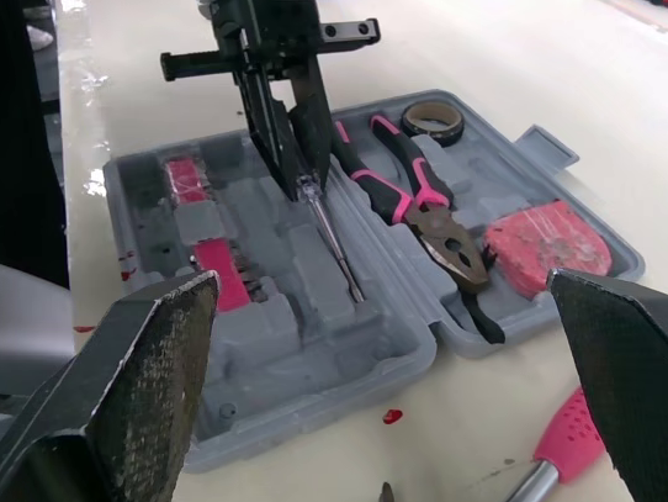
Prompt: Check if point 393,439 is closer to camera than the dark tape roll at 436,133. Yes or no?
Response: Yes

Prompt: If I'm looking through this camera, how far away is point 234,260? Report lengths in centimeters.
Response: The depth is 23.8 cm.

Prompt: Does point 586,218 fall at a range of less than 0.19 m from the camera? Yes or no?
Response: No

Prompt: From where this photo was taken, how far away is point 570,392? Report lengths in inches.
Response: Its depth is about 8.3 in.

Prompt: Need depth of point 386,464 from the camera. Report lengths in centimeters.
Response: Roughly 18.7 cm.

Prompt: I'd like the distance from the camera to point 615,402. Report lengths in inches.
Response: The camera is 3.1 in from point 615,402.

